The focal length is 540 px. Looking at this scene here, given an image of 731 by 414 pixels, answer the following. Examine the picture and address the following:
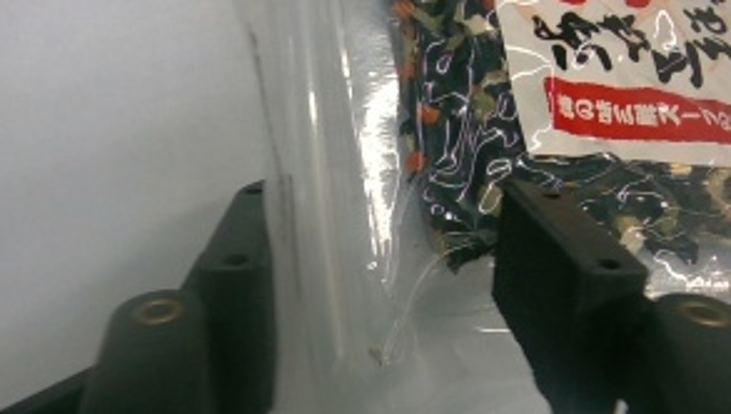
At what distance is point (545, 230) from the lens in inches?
3.33

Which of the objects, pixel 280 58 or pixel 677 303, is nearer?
pixel 677 303

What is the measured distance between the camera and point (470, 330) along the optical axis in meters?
0.106

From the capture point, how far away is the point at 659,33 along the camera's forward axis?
14.3 cm

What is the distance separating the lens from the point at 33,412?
62 millimetres

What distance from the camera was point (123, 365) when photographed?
0.202ft

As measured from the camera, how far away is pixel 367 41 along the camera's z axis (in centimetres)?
12.6

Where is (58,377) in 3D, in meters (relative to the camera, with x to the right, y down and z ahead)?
(-0.051, 0.028, 0.088)

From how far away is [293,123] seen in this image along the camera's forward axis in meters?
0.117

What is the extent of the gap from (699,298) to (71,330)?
10.0 cm

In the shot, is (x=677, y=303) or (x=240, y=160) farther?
(x=240, y=160)

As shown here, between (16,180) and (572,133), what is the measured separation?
11.4 centimetres

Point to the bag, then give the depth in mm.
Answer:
(632,91), 133 mm

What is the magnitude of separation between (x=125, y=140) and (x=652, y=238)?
0.376ft

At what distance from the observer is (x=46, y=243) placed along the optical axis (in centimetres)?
9.6

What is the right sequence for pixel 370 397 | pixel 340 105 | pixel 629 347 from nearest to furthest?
pixel 629 347 → pixel 370 397 → pixel 340 105

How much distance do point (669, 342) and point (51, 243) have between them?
100 millimetres

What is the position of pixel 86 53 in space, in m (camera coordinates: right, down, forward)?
(-0.058, -0.032, 0.114)
